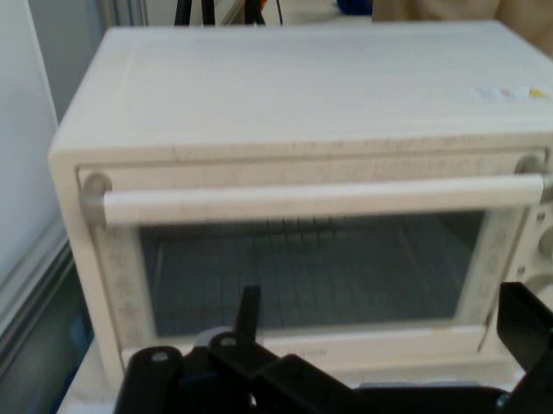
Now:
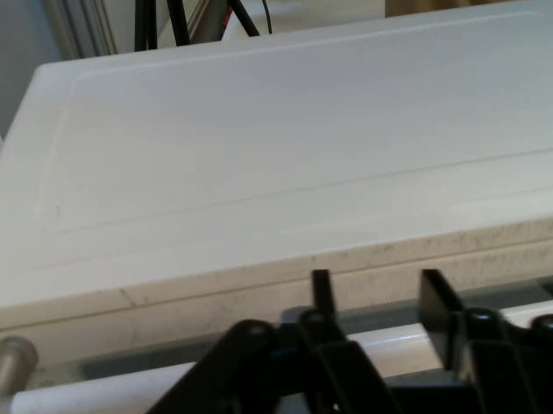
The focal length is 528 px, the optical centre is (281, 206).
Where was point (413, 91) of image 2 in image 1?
[379, 66]
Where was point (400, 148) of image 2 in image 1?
[362, 95]
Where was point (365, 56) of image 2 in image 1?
[350, 44]
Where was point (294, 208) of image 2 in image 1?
[284, 118]
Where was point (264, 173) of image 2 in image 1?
[266, 100]
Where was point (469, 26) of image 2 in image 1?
[431, 33]
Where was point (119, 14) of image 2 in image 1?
[156, 14]
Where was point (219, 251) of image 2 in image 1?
[233, 134]
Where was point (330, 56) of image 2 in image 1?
[324, 42]
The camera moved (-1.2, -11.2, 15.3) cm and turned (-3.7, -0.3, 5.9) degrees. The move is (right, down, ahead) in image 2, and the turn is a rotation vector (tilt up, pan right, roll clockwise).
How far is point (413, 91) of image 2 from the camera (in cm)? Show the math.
Match in image 1: (379, 66)
Lens distortion: small
Without the rotation = (379, 66) rotated by (3.7, 0.3, -5.9) degrees = (367, 19)
Disparity in y = 19 - 91 = -72 px
Pixels from centre = 19 - 206 = -187 px
Depth = (focal length × move down - pixels from centre × move ahead) / disparity = (528 × (-11.2) - (-187) × 15.3) / (-72) = (-5913.6 - (-2861.1)) / (-72) = -3052.5 / (-72) = 42.4 cm
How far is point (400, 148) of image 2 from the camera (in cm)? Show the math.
Match in image 1: (362, 95)
Lens distortion: small
Without the rotation = (362, 95) rotated by (3.7, 0.3, -5.9) degrees = (352, 51)
Disparity in y = 51 - 148 = -97 px
Pixels from centre = 51 - 206 = -155 px
Depth = (focal length × move down - pixels from centre × move ahead) / disparity = (528 × (-11.2) - (-155) × 15.3) / (-97) = (-5913.6 - (-2371.5)) / (-97) = -3542.1 / (-97) = 36.5 cm
